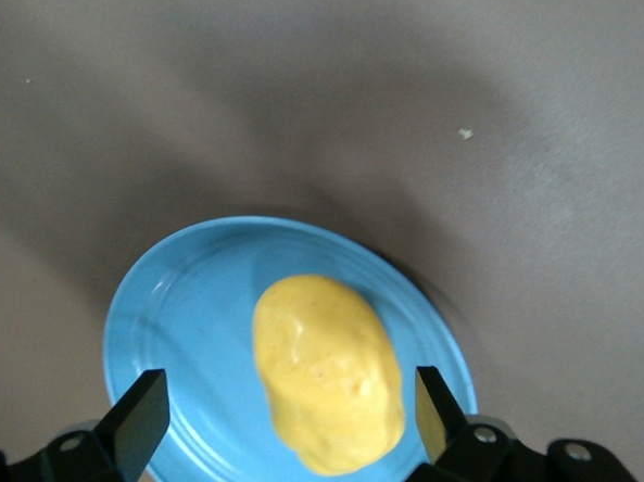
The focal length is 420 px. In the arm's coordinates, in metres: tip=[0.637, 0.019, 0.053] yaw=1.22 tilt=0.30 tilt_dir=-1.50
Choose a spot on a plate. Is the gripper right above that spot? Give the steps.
Plate: pixel (182, 303)
Where the gripper would land: (295, 370)
Offset right in the image ~ -0.079 m
Offset up in the image ~ 0.002 m
Image right, in the arm's axes = (cos(yaw), sin(yaw)) = (cos(1.22), sin(1.22)) = (0.344, 0.939)
Image up, in the arm's axes = (-sin(yaw), cos(yaw)) = (-0.939, 0.344)
Move = offset right * image right + offset up * image up = -0.079 * (0.344, 0.939) + 0.002 * (-0.939, 0.344) = (-0.029, -0.073) m
Target = tip + move = (0.637, 0.019) + (-0.029, -0.073) = (0.608, -0.054) m
Distance to move = sqrt((-0.029)**2 + (-0.073)**2) = 0.079 m
Lined up (within 0.02 m)? 0.079 >= 0.02, so no
